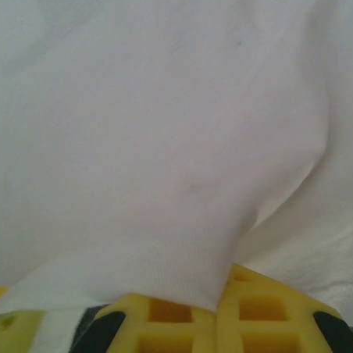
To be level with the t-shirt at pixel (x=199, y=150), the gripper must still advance 7 centimetres.
